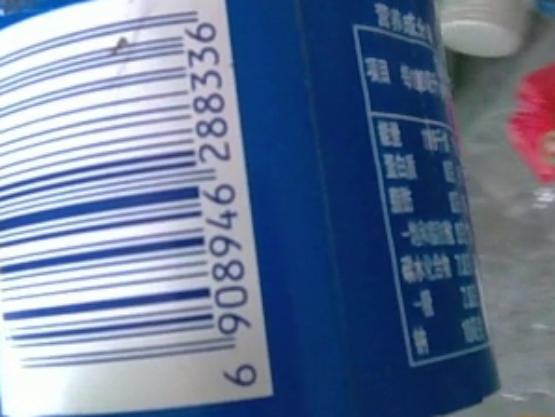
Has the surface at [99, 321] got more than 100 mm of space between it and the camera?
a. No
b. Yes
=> a.
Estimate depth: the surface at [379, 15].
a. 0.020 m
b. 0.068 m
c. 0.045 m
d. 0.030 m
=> b.
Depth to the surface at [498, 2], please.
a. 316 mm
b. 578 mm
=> a.
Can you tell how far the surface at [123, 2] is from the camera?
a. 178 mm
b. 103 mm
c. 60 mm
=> c.
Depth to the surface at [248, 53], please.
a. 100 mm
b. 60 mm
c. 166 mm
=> b.
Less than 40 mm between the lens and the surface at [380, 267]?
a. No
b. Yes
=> a.
